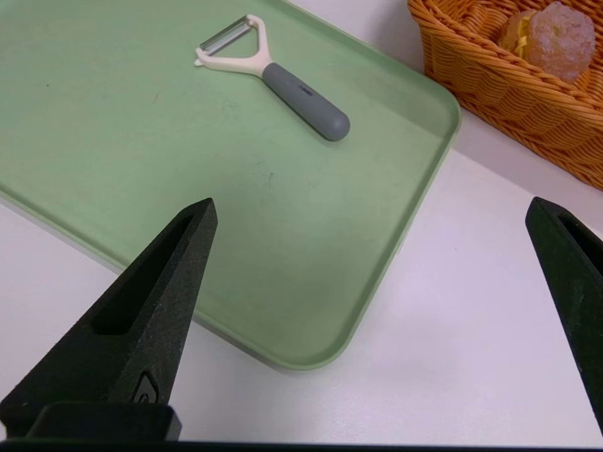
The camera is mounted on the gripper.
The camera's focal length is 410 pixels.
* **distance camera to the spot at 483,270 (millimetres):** 298
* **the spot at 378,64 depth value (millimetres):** 360
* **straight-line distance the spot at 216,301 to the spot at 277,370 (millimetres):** 60
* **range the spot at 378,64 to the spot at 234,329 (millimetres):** 257
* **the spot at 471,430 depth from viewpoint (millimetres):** 254
